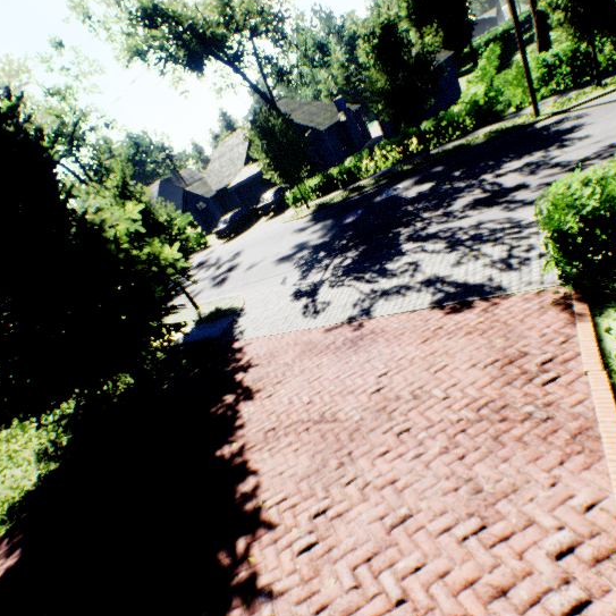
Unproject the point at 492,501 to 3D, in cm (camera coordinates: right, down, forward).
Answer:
(186, 194, 360)

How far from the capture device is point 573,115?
44.2 ft

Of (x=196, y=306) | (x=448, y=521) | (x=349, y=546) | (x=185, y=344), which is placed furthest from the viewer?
(x=196, y=306)

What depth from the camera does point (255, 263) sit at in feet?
62.0

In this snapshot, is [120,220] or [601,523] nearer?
[601,523]

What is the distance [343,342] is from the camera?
826cm

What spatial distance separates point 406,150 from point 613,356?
63.1 ft

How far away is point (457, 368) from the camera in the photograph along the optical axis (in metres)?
5.66

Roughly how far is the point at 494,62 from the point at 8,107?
1363 inches

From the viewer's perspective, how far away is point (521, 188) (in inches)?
408

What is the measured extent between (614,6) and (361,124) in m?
28.8

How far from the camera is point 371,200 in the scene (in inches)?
706

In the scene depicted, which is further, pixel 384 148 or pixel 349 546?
pixel 384 148

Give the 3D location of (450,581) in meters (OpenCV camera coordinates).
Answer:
(1.26, 2.40, 3.17)

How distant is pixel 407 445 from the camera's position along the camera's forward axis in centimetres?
475

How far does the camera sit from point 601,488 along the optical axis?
128 inches

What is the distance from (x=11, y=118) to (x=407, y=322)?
10447mm

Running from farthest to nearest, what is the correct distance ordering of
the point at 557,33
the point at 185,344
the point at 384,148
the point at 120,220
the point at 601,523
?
1. the point at 557,33
2. the point at 384,148
3. the point at 185,344
4. the point at 120,220
5. the point at 601,523

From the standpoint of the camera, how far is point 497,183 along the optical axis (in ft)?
38.1

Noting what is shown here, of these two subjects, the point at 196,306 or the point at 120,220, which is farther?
the point at 196,306

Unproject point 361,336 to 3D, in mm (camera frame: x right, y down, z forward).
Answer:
(1205, 628, 8105)

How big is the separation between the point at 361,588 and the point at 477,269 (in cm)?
662

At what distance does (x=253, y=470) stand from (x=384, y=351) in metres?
3.21
